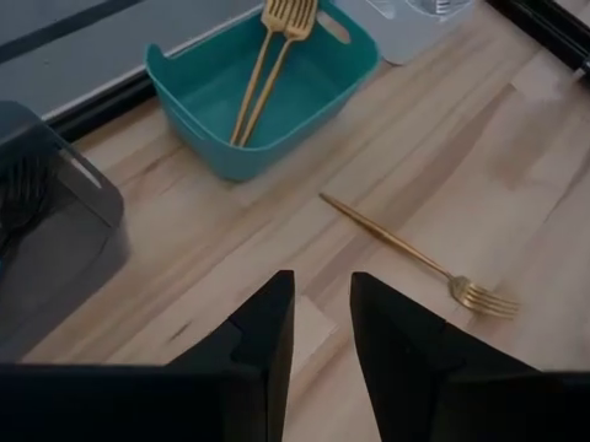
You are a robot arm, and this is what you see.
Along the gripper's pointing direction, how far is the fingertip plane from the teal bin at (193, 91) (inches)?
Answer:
13.3 inches
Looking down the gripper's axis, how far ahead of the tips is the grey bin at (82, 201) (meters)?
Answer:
0.238 meters
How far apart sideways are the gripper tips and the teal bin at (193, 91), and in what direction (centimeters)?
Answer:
11.4 centimeters left
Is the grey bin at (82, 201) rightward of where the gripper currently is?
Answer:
no
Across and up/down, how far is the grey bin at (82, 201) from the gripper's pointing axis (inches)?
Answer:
7.7 inches left / 1.8 inches down
